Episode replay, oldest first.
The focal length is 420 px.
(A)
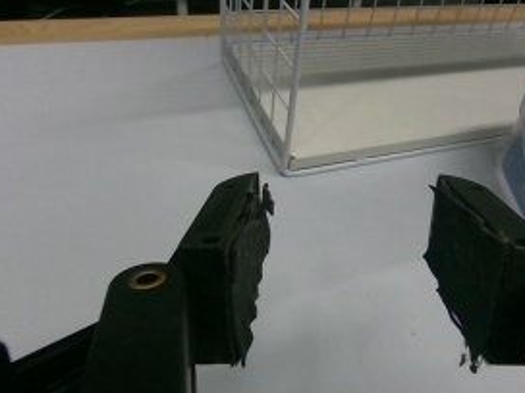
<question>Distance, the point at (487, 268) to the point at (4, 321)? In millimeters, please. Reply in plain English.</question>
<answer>201 mm or so.</answer>
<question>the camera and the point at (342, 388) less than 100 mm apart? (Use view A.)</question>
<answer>No.</answer>
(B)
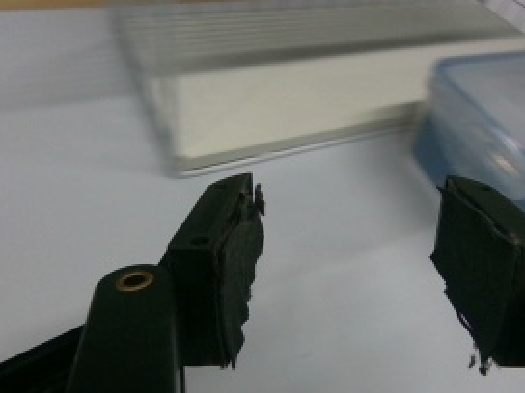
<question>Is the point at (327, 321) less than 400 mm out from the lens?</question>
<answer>Yes.</answer>
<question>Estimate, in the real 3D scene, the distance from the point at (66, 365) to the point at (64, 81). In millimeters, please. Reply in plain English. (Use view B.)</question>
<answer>Roughly 268 mm.</answer>
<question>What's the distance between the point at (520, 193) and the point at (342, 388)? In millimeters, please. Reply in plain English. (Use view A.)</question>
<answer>That's roughly 172 mm.</answer>
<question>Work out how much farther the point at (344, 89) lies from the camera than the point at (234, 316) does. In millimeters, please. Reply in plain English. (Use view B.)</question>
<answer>My estimate is 217 mm.</answer>
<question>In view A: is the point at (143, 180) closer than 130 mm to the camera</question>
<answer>No.</answer>
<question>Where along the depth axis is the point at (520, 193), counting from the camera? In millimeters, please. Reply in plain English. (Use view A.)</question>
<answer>251 mm or so.</answer>
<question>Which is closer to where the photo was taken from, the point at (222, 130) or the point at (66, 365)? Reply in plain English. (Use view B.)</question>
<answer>That's the point at (66, 365).</answer>
